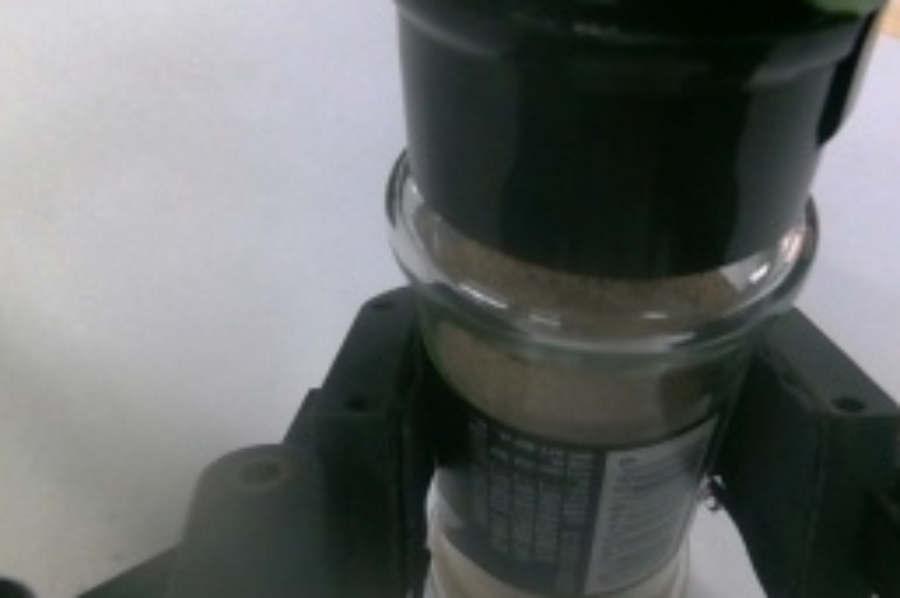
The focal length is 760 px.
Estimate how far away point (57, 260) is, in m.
0.187
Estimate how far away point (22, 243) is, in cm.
19.2
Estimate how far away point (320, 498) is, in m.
0.064
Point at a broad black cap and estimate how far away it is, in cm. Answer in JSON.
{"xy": [632, 78], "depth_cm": 4.3}
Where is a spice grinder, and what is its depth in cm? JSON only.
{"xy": [635, 12], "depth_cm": 4.2}
